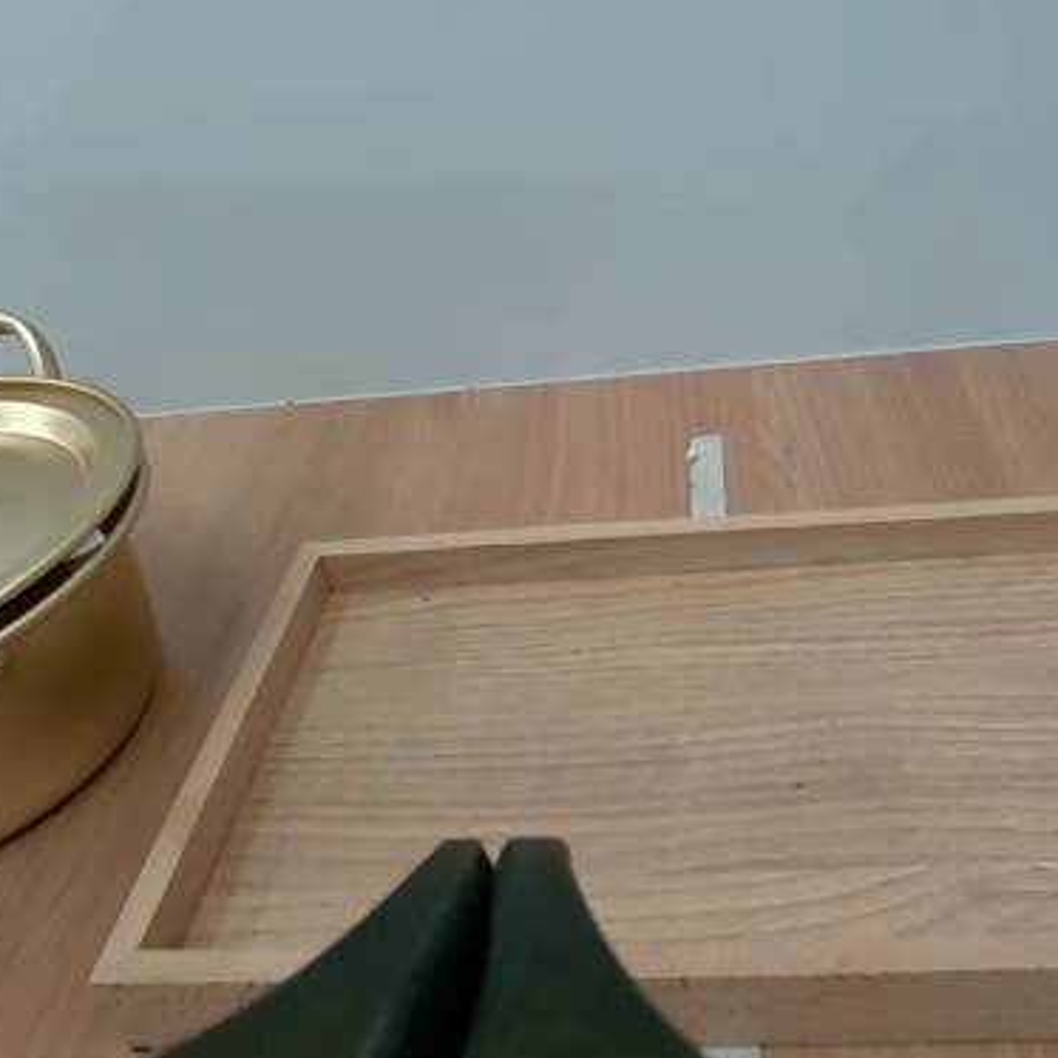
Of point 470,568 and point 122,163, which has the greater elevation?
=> point 122,163
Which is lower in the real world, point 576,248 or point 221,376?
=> point 221,376
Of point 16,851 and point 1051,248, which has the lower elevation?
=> point 16,851
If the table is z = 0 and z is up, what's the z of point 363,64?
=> 13.4 centimetres
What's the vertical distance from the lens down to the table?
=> 21.3 centimetres
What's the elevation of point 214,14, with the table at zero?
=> 15.7 centimetres
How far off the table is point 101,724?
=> 1.5 centimetres
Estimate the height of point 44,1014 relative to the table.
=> 0.0 centimetres
